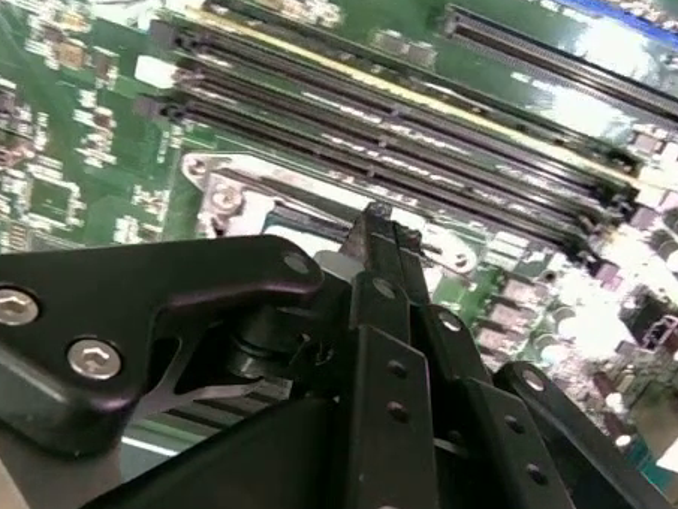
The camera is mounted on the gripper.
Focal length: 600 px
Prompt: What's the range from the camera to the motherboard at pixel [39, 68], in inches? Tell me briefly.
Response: In this image, the depth of the motherboard at pixel [39, 68] is roughly 7.3 in.

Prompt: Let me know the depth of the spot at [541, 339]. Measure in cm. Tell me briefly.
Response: Measured from the camera, the spot at [541, 339] is 21.7 cm away.

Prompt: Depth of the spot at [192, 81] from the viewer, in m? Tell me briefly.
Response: The distance between the lens and the spot at [192, 81] is 0.178 m.

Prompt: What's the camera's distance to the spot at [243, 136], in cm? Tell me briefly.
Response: The camera sees the spot at [243, 136] at a depth of 19.0 cm.

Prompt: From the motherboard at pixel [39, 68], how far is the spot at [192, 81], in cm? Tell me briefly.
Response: The motherboard at pixel [39, 68] and the spot at [192, 81] are 5.0 cm apart.

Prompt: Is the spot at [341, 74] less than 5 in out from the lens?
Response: No.

